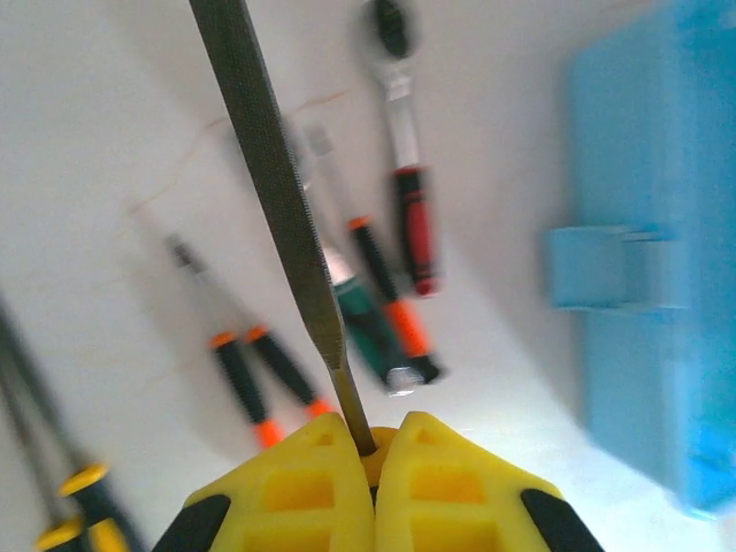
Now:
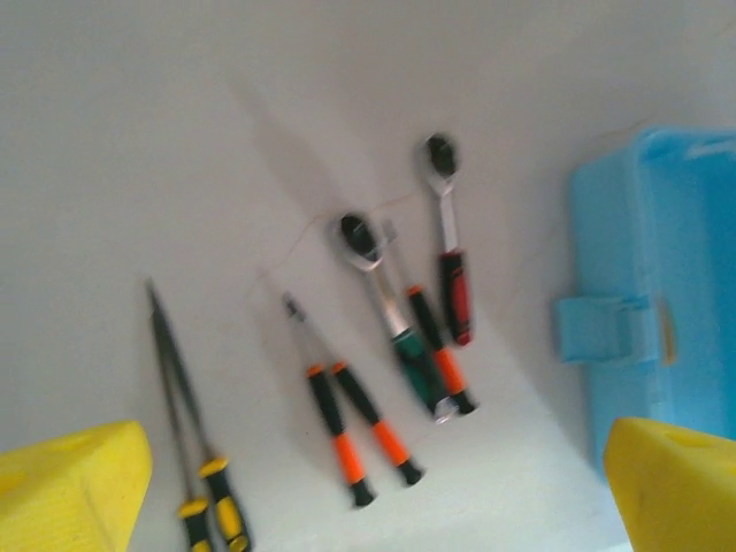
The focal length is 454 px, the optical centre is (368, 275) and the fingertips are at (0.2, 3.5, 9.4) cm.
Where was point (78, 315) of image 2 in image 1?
out of view
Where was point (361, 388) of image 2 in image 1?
[289, 358]
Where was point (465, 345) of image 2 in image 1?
[427, 293]
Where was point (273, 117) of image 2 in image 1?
out of view
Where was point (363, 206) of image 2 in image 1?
[282, 106]
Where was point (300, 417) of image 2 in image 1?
[206, 402]
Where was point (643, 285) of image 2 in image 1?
[667, 209]
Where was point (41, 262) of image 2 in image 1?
out of view
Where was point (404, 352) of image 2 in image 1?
[346, 309]
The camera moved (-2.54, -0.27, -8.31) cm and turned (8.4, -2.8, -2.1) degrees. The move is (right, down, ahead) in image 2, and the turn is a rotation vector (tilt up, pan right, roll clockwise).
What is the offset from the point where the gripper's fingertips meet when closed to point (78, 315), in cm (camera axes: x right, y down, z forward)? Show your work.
In image 1: out of view, so can't triangulate
Depth: about 25.8 cm
Right of the camera: about -16.7 cm
Down from the camera: about 2.3 cm
From the fingertips = (right, down, depth) - fingertips = (-16.7, 2.3, 25.8) - (0.2, 3.5, 9.4) = (-16.9, -1.2, 16.4) cm
Between the fingers? no
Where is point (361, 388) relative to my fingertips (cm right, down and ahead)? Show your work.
In image 1: (289, 358)
Lens distortion: small
Without the rotation = (289, 358) rotated by (-8.4, 2.8, 2.1) degrees = (305, 426)
Shift in x = 305 - 361 = -56 px
Pixels from centre = 305 - 368 = -63 px
Depth = (focal length * move right - pixels from centre * move ahead) / shift = (454 * (-2.54) - (-63) * (-8.31)) / (-56) = (-1153.16 - 523.53) / (-56) = -1676.69 / (-56) = 29.9 cm
Right of the camera = (x - centre x) * depth / focal length = (361 - 368) * 29.9 / 454 = -0.5 cm
Down from the camera = (y - centre y) * depth / focal length = (388 - 275) * 29.9 / 454 = 7.4 cm
From the fingertips = (right, down, depth) - fingertips = (-0.5, 7.4, 29.9) - (0.2, 3.5, 9.4) = (-0.7, 3.9, 20.5) cm
Between the fingers? no
